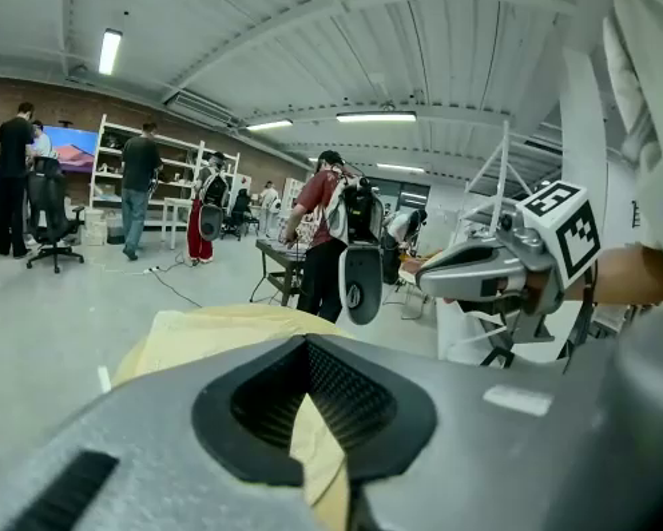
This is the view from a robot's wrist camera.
[request] From this vantage point, how far off is the surface at (444, 331), in metres?
[reply] 2.02 m
[request] Let me know the depth of the surface at (366, 337). Give it in metres.
[reply] 2.13 m
[request] What distance separates the surface at (405, 331) from the camera, in metres?
[reply] 2.43 m
[request] Is it the surface at (197, 86) or the surface at (159, 288) that's farther from the camera?
[reply] the surface at (197, 86)
